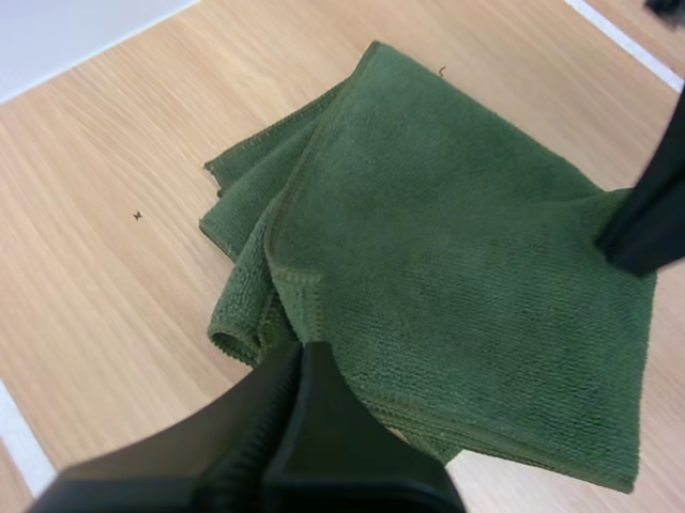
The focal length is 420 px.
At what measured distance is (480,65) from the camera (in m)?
0.28

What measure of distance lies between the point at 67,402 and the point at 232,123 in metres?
0.18

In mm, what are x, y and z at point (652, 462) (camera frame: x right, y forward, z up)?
(155, 211, -107)

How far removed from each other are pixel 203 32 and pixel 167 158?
99 mm

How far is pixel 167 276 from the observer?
0.741 ft

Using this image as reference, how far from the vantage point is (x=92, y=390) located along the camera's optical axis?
0.674 feet

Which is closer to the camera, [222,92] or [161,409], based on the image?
[161,409]

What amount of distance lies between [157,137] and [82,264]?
87mm

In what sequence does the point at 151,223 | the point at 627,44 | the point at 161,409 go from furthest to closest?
the point at 627,44
the point at 151,223
the point at 161,409

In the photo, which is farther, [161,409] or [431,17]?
[431,17]

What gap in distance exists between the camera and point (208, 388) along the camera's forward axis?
0.21 meters

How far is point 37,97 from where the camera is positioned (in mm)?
255

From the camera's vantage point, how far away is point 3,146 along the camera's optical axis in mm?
244

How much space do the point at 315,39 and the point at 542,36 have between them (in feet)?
0.54

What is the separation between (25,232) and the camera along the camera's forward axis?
0.23 m

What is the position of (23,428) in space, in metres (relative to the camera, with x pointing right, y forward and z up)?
(-0.157, 0.199, -0.084)

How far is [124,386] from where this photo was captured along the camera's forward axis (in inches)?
8.15
